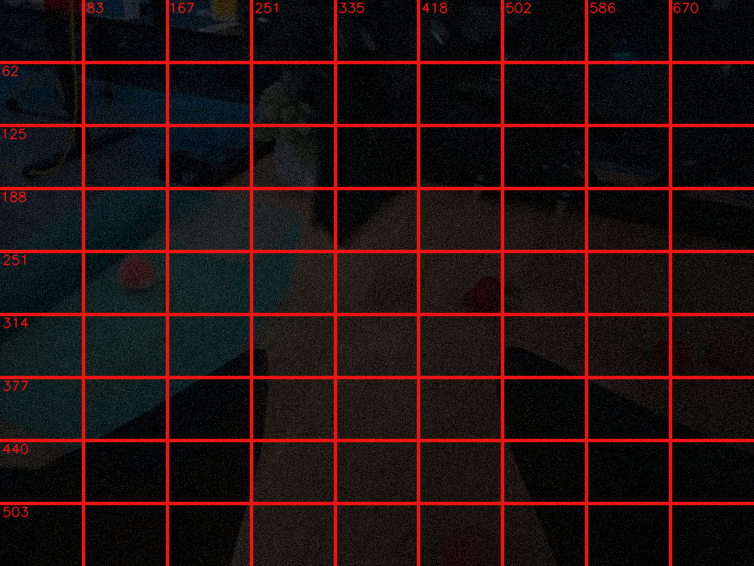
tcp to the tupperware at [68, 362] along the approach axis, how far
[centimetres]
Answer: 24.3cm.
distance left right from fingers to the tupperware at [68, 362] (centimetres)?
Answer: Left: 21.5cm.
